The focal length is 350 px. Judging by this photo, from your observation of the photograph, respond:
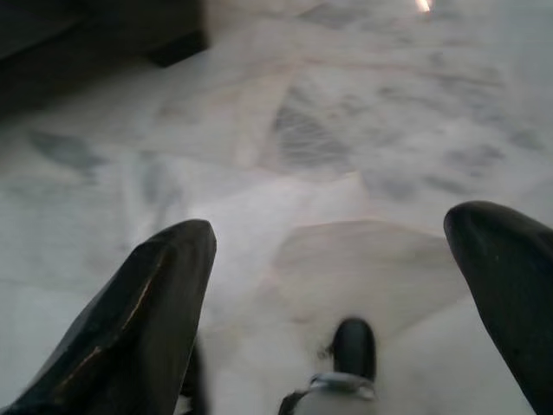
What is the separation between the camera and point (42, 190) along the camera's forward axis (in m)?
0.867

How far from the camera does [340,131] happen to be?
732mm

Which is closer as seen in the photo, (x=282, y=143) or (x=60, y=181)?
(x=282, y=143)

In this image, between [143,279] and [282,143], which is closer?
[143,279]

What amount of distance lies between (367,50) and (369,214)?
400 millimetres

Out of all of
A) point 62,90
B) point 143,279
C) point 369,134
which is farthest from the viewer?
point 62,90

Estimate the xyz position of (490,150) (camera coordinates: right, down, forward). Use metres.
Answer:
(0.434, -0.116, 0.704)

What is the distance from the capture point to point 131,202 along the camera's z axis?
2.671ft

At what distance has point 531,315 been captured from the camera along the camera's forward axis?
2.76 inches

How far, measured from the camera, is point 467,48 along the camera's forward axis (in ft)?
2.609

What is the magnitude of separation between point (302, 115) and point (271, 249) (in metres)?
0.302

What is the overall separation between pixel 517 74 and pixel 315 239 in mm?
606

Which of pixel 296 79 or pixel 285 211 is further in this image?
pixel 296 79

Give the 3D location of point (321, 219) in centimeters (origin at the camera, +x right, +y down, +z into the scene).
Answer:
(8.5, 2.4, 66.9)

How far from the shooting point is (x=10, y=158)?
89.4 centimetres

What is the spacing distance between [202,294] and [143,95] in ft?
2.860

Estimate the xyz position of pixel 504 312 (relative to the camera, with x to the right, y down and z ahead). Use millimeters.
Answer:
(52, 24, 79)

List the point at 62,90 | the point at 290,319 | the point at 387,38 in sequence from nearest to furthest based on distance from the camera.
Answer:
the point at 290,319 → the point at 387,38 → the point at 62,90

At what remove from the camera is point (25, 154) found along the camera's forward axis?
88.8cm

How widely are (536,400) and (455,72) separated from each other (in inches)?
34.14

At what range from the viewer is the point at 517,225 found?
0.074 meters

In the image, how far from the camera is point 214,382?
66.5cm

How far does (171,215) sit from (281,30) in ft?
1.649
